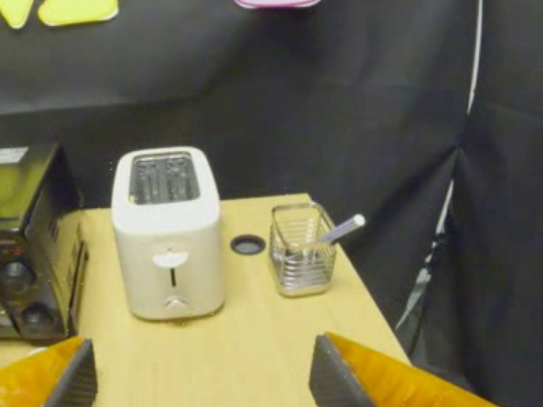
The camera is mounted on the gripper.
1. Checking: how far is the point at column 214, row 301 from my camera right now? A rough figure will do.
53 centimeters
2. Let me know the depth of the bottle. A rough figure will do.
I don't see a bottle.
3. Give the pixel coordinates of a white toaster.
column 165, row 232
